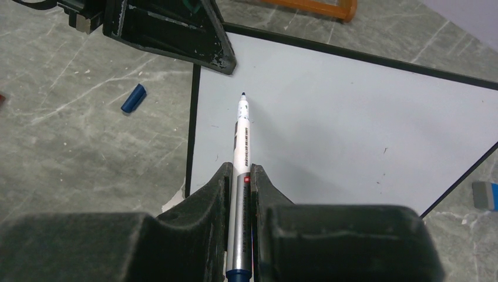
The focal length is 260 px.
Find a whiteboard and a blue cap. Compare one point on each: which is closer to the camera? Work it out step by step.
Whiteboard: pixel (372, 132), depth ≈ 24.1 cm
Blue cap: pixel (137, 96), depth ≈ 33.7 cm
Depths: 24.1 < 33.7
Closer to the camera: whiteboard
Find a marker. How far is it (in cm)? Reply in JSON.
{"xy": [239, 254], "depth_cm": 10.4}
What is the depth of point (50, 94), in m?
0.32
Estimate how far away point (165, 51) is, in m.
0.18
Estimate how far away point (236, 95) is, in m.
0.21
